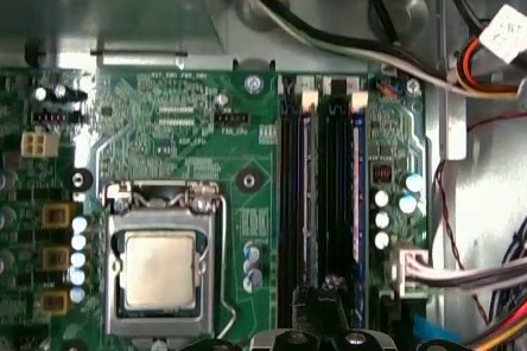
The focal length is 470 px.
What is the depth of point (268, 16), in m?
0.206
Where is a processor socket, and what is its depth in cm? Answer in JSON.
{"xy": [160, 268], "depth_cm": 20.0}
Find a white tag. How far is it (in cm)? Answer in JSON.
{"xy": [509, 33], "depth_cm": 14.6}
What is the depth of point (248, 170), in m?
0.210
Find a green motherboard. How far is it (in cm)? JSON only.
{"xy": [182, 128], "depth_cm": 21.0}
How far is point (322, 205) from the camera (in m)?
0.206
